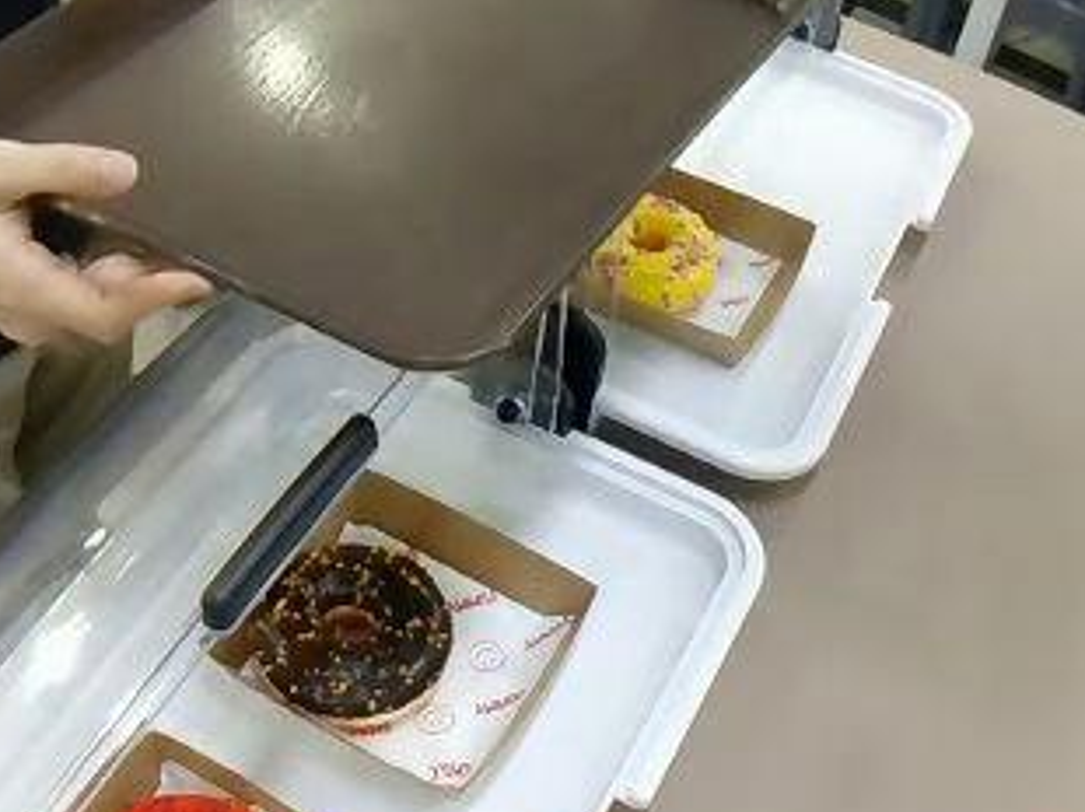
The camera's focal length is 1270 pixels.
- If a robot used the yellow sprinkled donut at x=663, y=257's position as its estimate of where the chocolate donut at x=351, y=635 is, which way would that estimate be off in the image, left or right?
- Right
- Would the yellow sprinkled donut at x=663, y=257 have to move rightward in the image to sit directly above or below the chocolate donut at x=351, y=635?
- No
